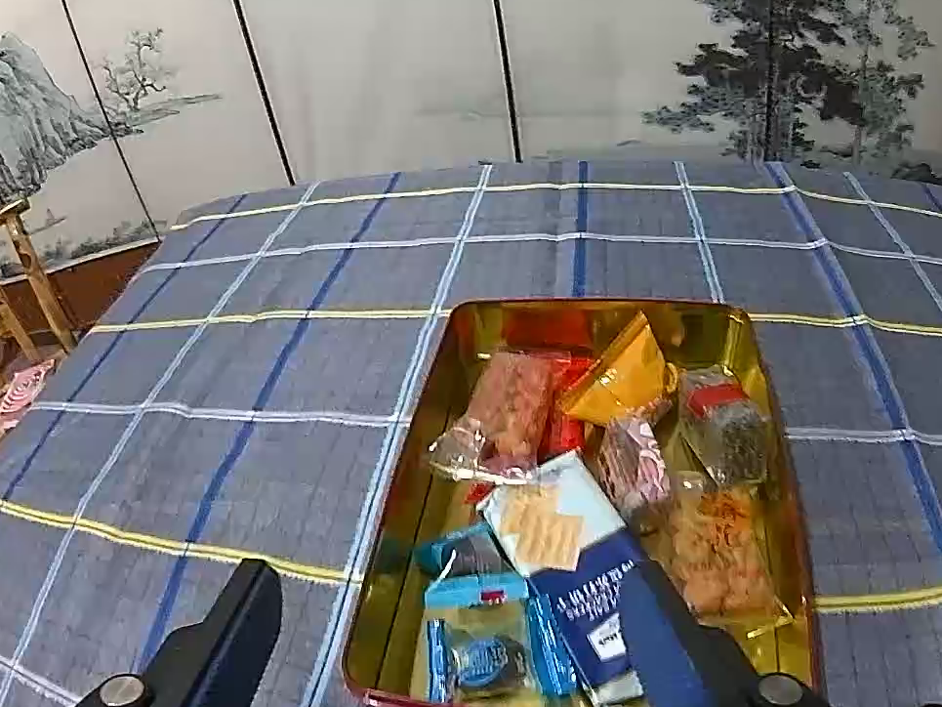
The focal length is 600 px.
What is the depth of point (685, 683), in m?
0.07
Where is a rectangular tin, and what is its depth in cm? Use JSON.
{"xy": [397, 506], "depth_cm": 26.8}
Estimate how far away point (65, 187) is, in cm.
133.4
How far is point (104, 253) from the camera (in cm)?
149.1
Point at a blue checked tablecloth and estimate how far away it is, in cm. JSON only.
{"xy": [220, 376], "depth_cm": 42.9}
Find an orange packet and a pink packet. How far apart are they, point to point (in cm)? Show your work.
Orange packet: pixel (625, 371), depth ≈ 30.9 cm
Pink packet: pixel (512, 405), depth ≈ 30.6 cm
Difference in the image plane ≈ 6.3 cm
Depth difference = 30.9 − 30.6 = 0.3 cm
Total distance = √(difference in the image plane² + depth difference²) = √(6.3² + 0.3²) = 6.3 cm
